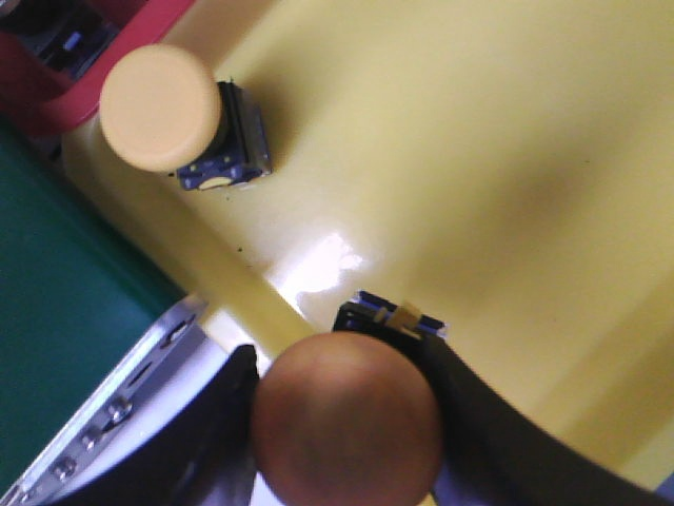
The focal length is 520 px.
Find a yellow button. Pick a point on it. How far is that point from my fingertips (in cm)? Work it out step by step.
Where the fingertips would meet: at (347, 383), depth ≈ 11.7 cm
Yellow button: at (160, 95), depth ≈ 16.0 cm
Forward = object depth - fingertip depth = 16.0 - 11.7 = 4.3 cm
Right of the fingertips ≈ -5.6 cm
Down from the fingertips ≈ -7.7 cm
Total distance = sqrt(forward^2 + right^2 + down^2) = sqrt(4.3^2 + (-5.6)^2 + (-7.7)^2) = 10.4 cm
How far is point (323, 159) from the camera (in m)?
0.233
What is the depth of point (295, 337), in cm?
22.2
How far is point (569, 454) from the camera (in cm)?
7.0
